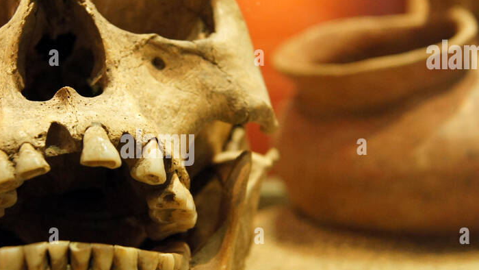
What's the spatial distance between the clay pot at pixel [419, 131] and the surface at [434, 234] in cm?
~6.4 cm.
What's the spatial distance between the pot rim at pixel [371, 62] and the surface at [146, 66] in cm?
~23.6 cm.
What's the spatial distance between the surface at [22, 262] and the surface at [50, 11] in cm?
~10.7 cm.
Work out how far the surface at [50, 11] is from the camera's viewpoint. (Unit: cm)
~32.0 cm.
